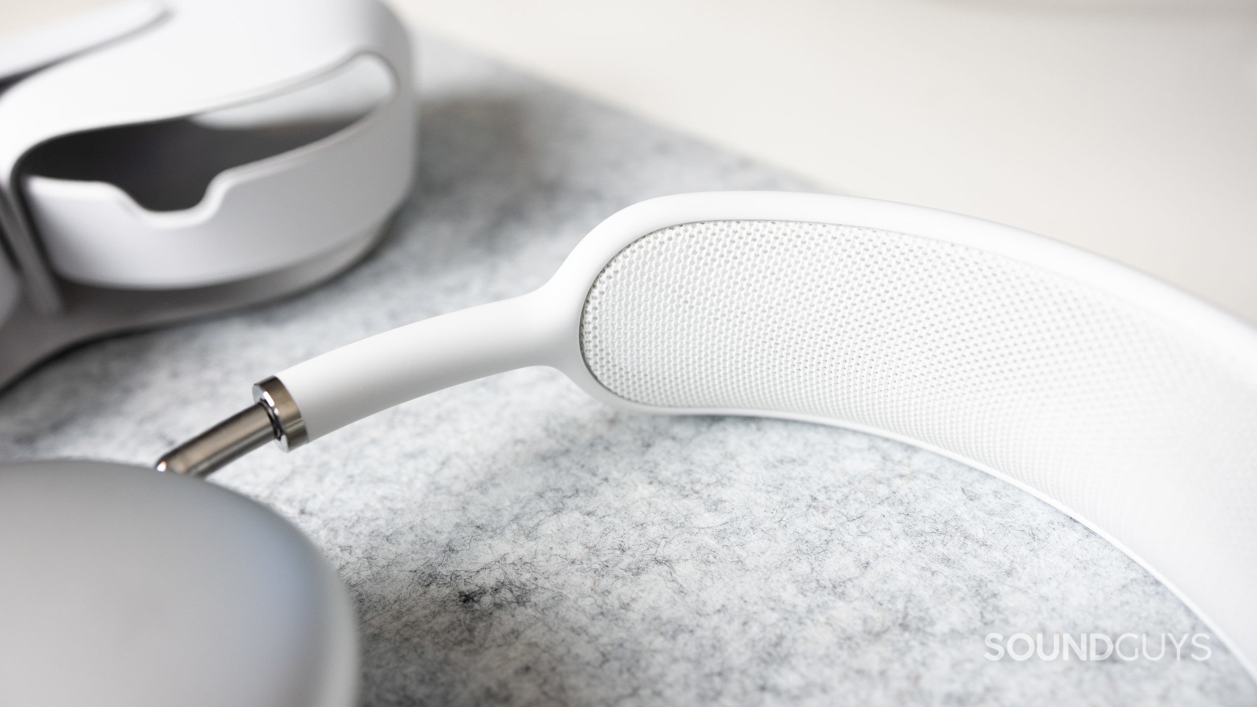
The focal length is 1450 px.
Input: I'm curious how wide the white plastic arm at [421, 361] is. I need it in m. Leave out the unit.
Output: 0.01
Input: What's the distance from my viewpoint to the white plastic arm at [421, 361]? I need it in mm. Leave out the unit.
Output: 231
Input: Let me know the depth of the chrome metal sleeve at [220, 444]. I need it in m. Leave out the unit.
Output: 0.22
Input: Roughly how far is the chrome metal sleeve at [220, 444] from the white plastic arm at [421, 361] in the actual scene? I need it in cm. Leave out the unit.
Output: 3
